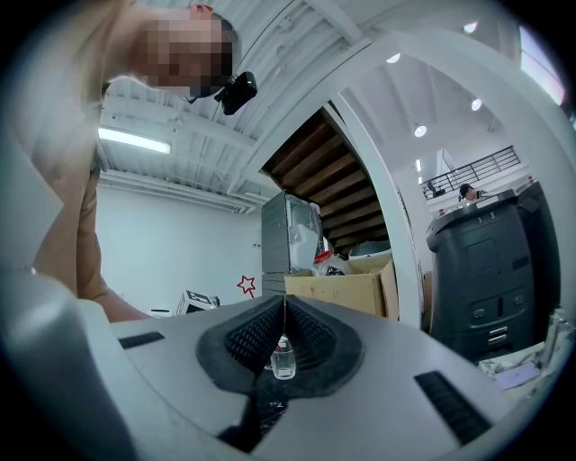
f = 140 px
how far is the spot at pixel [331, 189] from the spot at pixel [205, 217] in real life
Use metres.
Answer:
2.67
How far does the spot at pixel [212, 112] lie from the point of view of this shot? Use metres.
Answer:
1.25
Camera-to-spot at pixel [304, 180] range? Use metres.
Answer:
2.17
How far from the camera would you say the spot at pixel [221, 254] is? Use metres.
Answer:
2.80
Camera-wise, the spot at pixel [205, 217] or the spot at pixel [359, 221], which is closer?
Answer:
spot at pixel [359, 221]
